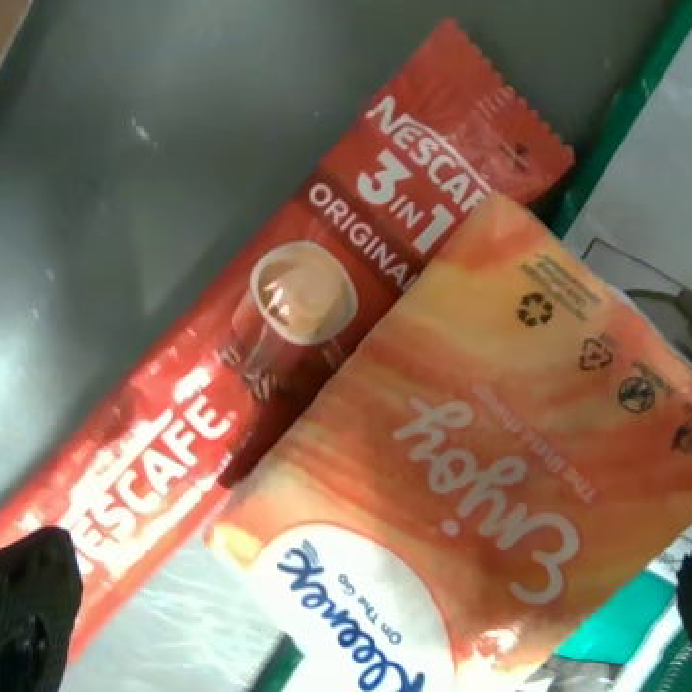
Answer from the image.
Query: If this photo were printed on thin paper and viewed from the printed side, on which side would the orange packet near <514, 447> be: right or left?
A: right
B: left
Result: A: right
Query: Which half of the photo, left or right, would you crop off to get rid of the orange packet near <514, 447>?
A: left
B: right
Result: B: right
